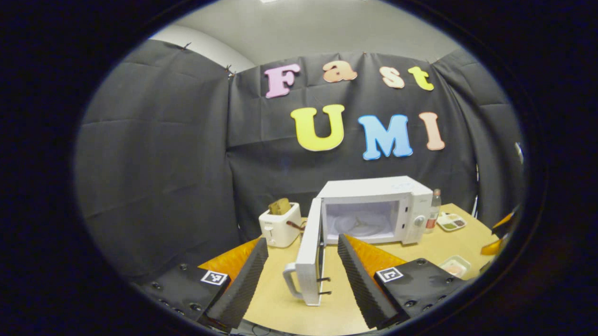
Which one is closer to the lens, the spot at x=272, y=274 or the spot at x=203, y=232, in this image?
the spot at x=272, y=274
Can you tell if the spot at x=345, y=243 is more than 200 mm away from the camera? Yes or no?
no
what is the distance from camera to the spot at x=243, y=230 minus the distance to the spot at x=199, y=247
around 397 mm
I want to know how far the spot at x=413, y=137 is from the camera.
around 831 mm
Need depth of the spot at x=245, y=228 from the camera.
around 1063 mm
How long would a straight line from the spot at x=413, y=137 to the spot at x=272, y=274 be?
around 1214 mm
